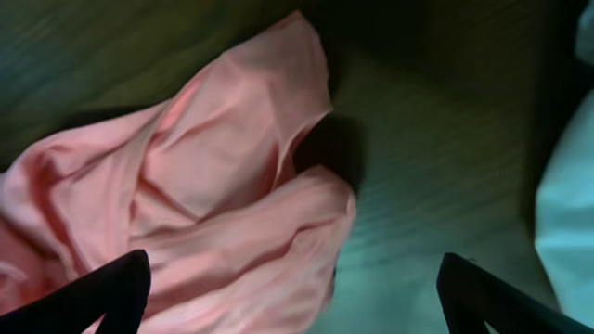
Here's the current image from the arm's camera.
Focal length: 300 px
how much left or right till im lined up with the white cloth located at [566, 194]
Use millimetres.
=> Just about 127mm to the right.
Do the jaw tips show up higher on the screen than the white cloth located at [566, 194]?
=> No.
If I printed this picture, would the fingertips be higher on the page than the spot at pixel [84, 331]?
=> Yes.
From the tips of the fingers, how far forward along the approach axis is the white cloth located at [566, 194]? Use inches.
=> Roughly 2.0in ahead of the tips.
